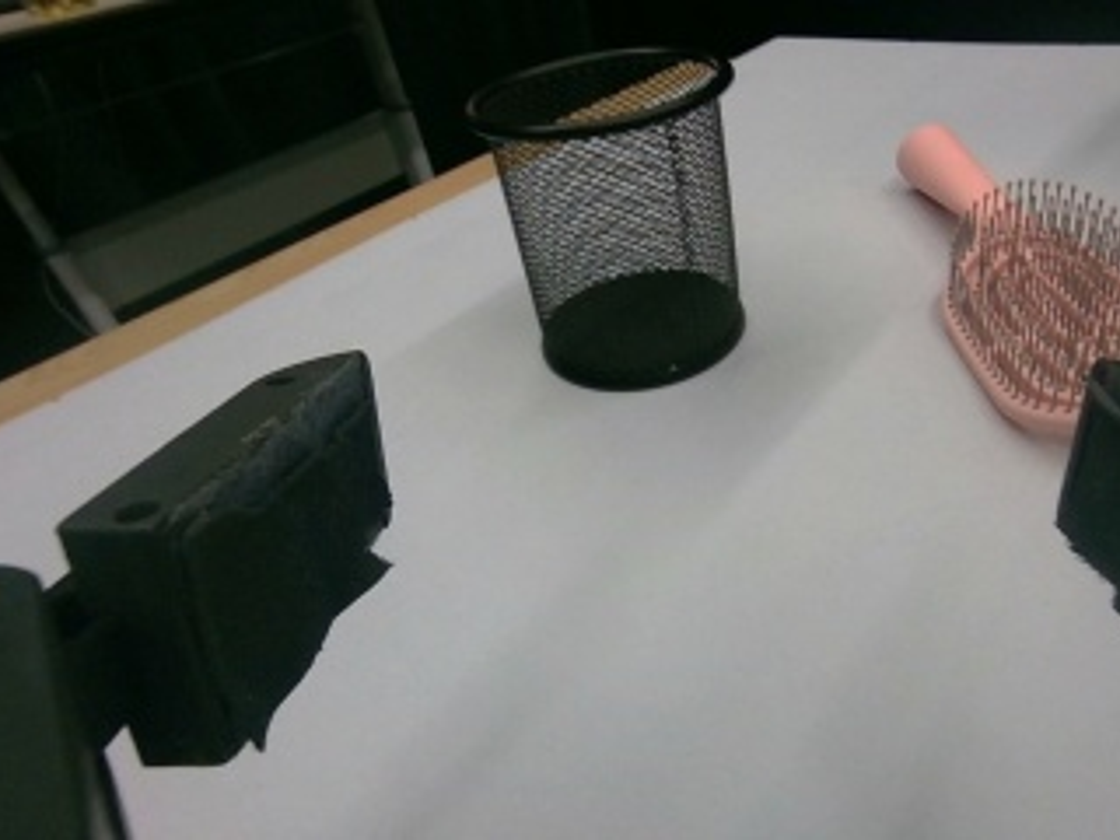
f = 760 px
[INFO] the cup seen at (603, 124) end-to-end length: 125 mm
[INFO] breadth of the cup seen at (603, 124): 73 mm
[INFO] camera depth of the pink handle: 346 mm
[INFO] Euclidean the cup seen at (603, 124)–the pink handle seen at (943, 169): 193 mm
